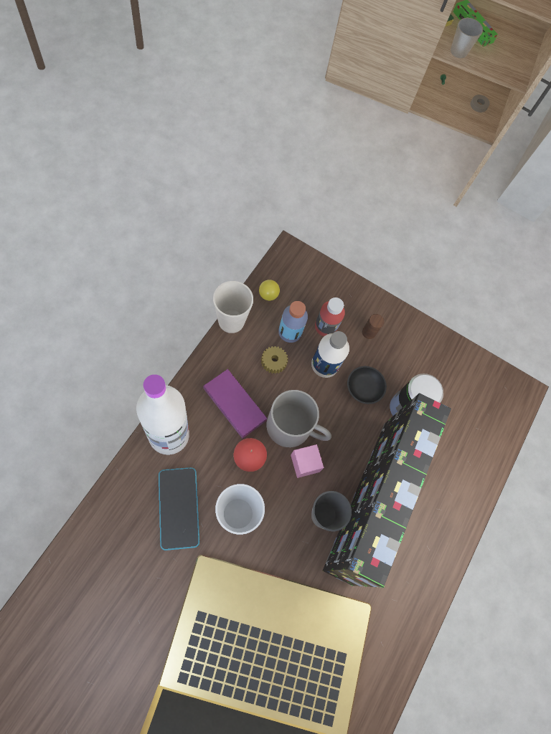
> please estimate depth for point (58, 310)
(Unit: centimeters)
180.5
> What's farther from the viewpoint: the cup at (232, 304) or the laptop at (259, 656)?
cup
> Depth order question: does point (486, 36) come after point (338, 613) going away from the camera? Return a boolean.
true
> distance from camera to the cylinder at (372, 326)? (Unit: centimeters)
113.5
